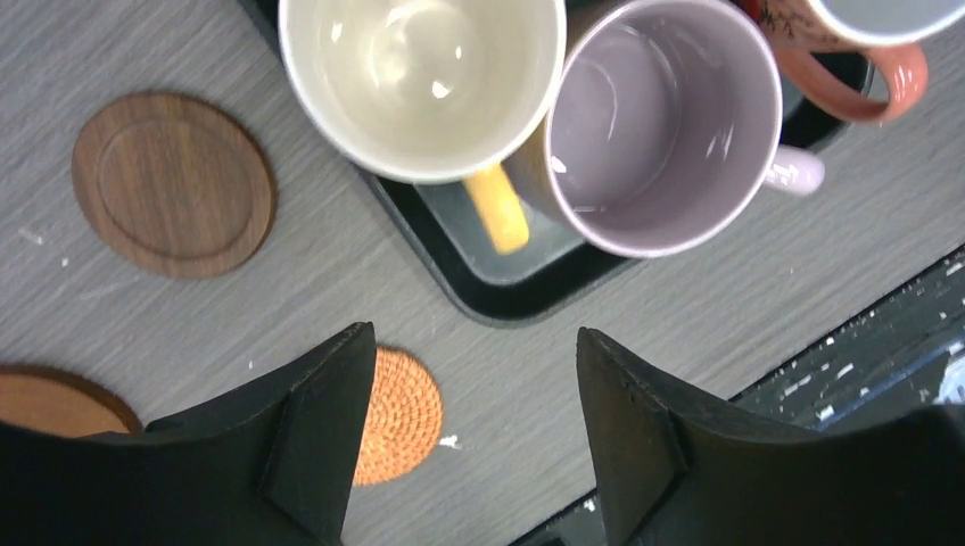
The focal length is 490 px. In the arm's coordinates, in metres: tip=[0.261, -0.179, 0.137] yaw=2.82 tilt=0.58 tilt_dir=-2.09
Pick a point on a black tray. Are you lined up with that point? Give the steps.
Black tray: pixel (511, 289)
Where the gripper would land: (448, 242)
Error right in the image: about 0.035 m
Error up in the image: about -0.028 m
Image right, in the arm's axes = (cos(yaw), sin(yaw)) = (cos(2.82), sin(2.82)) = (-0.949, 0.316)
Image up, in the arm's axes = (-sin(yaw), cos(yaw)) = (-0.316, -0.949)
Move = error right * image right + error up * image up = 0.035 * (-0.949, 0.316) + (-0.028) * (-0.316, -0.949) = (-0.024, 0.038) m
Goal = tip + move = (0.261, -0.179) + (-0.024, 0.038) = (0.237, -0.141) m
Distance to move = sqrt((-0.024)^2 + 0.038^2) = 0.045 m
Lined up (within 0.02 m)? 0.045 >= 0.02, so no
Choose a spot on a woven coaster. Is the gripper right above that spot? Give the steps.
Woven coaster: pixel (403, 420)
Where the gripper would land: (448, 242)
Error right in the image: about -0.029 m
Error up in the image: about -0.111 m
Image right, in the arm's axes = (cos(yaw), sin(yaw)) = (cos(2.82), sin(2.82)) = (-0.949, 0.316)
Image up, in the arm's axes = (-sin(yaw), cos(yaw)) = (-0.316, -0.949)
Move = error right * image right + error up * image up = -0.029 * (-0.949, 0.316) + (-0.111) * (-0.316, -0.949) = (0.063, 0.096) m
Goal = tip + move = (0.261, -0.179) + (0.063, 0.096) = (0.324, -0.083) m
Distance to move = sqrt(0.063^2 + 0.096^2) = 0.115 m
Lined up (within 0.02 m)? 0.115 >= 0.02, so no
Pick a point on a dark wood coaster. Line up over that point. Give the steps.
Dark wood coaster: pixel (172, 173)
Where the gripper would land: (448, 242)
Error right in the image: about -0.131 m
Error up in the image: about 0.039 m
Image right, in the arm's axes = (cos(yaw), sin(yaw)) = (cos(2.82), sin(2.82)) = (-0.949, 0.316)
Image up, in the arm's axes = (-sin(yaw), cos(yaw)) = (-0.316, -0.949)
Move = error right * image right + error up * image up = -0.131 * (-0.949, 0.316) + 0.039 * (-0.316, -0.949) = (0.112, -0.078) m
Goal = tip + move = (0.261, -0.179) + (0.112, -0.078) = (0.373, -0.257) m
Distance to move = sqrt(0.112^2 + (-0.078)^2) = 0.136 m
Lined up before moving (within 0.02 m)? 0.136 >= 0.02, so no
